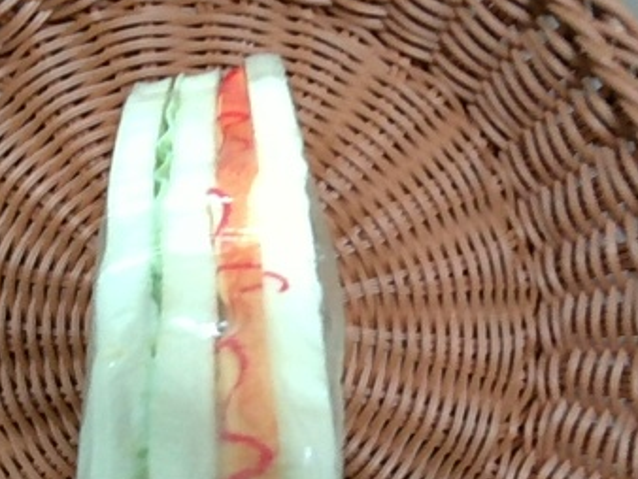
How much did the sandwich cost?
I can't tell the price of the sandwich from the photo.
How far away from the viewer does the sandwich at <221, 364> sit?
about 0.146 meters
I'd like the distance from the camera to the round reddish-brown wicker basket at <535, 232>.
about 0.246 meters
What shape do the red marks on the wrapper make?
Short, curvy squiggles
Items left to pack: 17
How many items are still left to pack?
There are 17 items left to pack.
Depth to pixel <514, 49>, please.
about 0.223 meters
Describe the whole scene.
A wrapped sandwich made with white bread lies in a reddish-brown woven wicker basket. It has a thin green layer and a thicker orange layer between the slices, with red squiggly marks along the orange part. The basket's weave fills the rest of the view.
